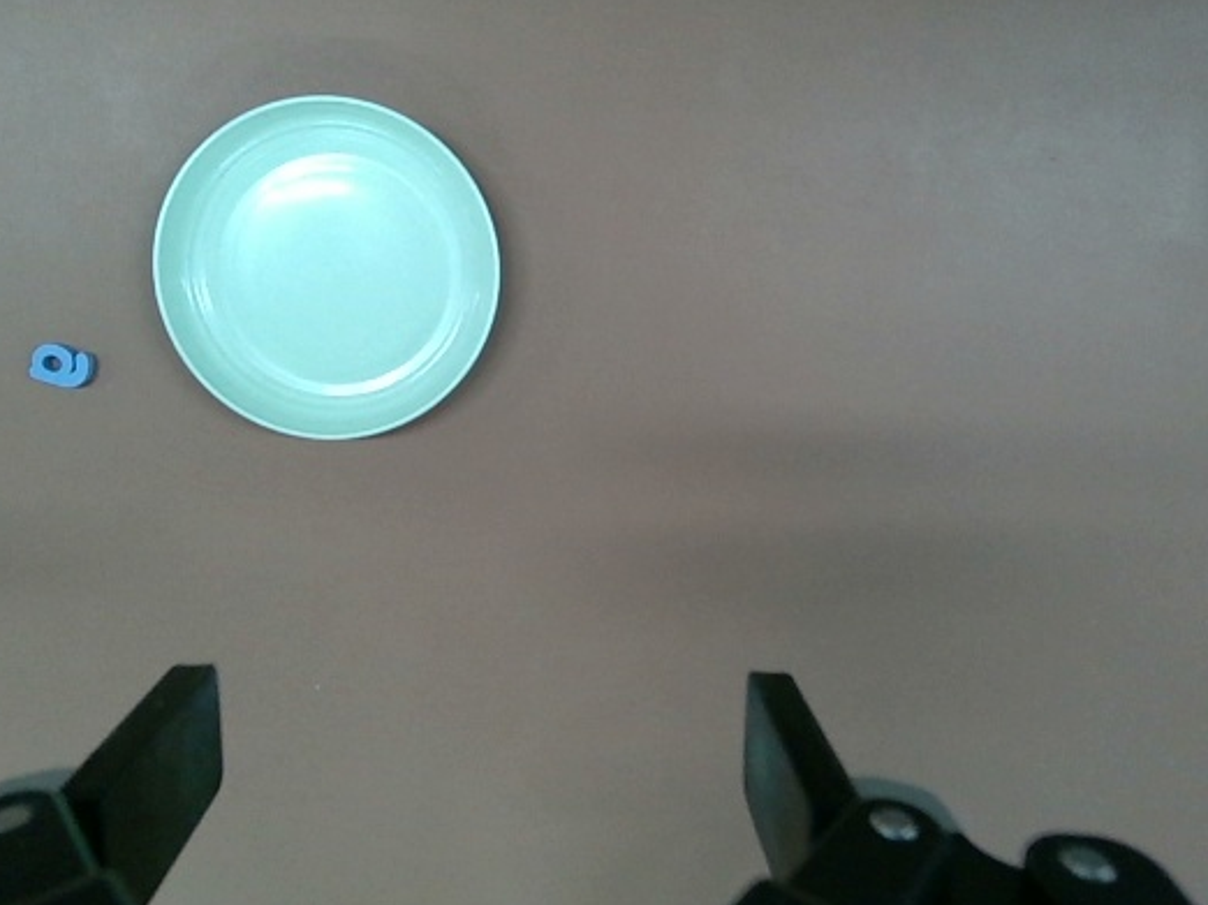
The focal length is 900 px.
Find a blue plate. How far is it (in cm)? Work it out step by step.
Position in the image: (325, 244)
Opposite edges: (153, 268), (498, 268)
Span in pixels = 498 − 153 = 345 px
Real span ≈ 19.8 cm
Distance = focal length × real span / span in pixels = 900 × 19.8 / 345 = 51.7 cm
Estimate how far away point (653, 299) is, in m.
0.560
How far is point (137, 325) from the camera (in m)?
0.541
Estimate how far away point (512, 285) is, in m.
0.553
